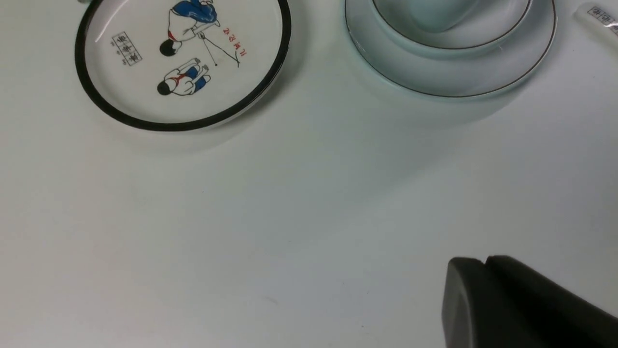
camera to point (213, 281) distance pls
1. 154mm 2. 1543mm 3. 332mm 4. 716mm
3
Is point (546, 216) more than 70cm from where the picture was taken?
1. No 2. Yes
1
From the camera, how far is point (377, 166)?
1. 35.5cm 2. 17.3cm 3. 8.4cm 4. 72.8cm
1
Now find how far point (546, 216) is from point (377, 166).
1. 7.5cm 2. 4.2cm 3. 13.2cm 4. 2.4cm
3
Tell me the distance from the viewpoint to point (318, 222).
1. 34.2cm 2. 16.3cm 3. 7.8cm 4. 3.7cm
1
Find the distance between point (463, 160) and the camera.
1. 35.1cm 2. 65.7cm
1
